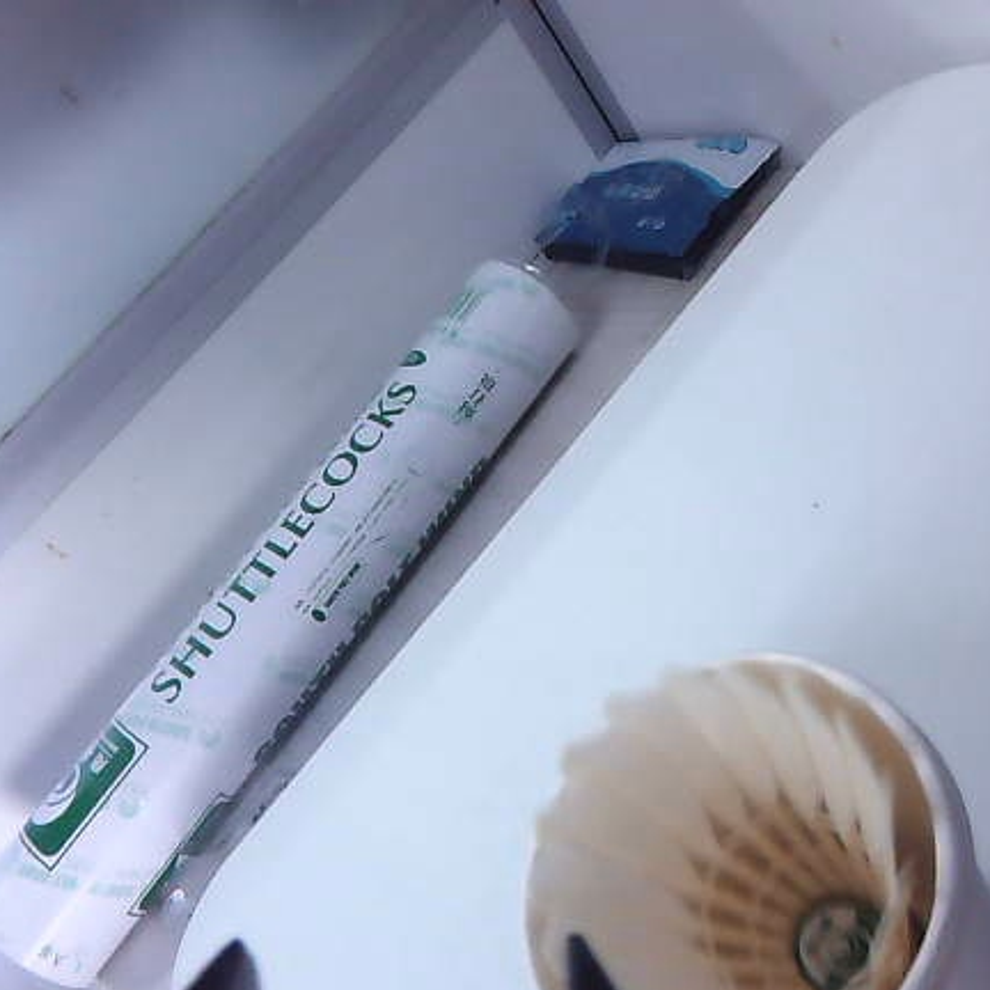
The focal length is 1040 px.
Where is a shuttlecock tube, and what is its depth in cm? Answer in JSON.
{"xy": [317, 596], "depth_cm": 49.7}
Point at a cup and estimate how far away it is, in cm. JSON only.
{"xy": [970, 954], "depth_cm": 15.1}
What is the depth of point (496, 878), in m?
0.312
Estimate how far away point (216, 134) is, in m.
0.545
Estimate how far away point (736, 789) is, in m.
0.187
